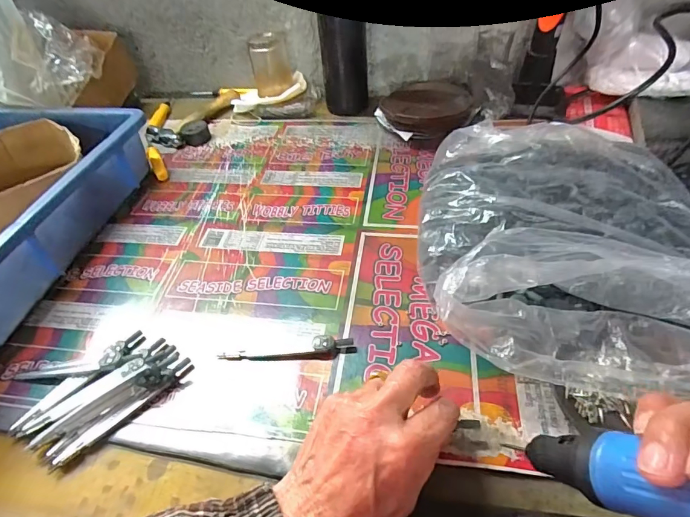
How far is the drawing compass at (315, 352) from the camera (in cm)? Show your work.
Opposite edges: (218, 354), (357, 348)
True span ≈ 11.4 cm
Span in pixels = √((357 - 218)² + (354 - 348)²) = 139 px
Focal length ≈ 420 px
Distance from the camera = focal length · true span / span in pixels = 420 · 11.4 / 139 = 34.4 cm
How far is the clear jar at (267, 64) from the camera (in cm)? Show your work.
Opposite edges: (264, 32), (277, 95)
True span ≈ 9.8 cm
Span in pixels = √((277 - 264)² + (95 - 32)²) = 64 px
Distance from the camera = focal length · true span / span in pixels = 420 · 9.8 / 64 = 64.3 cm
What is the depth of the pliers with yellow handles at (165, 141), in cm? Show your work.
Opposite edges: (162, 102), (166, 181)
True span ≈ 11.3 cm
Span in pixels = √((166 - 162)² + (181 - 102)²) = 79 px
Distance from the camera = focal length · true span / span in pixels = 420 · 11.3 / 79 = 60.1 cm
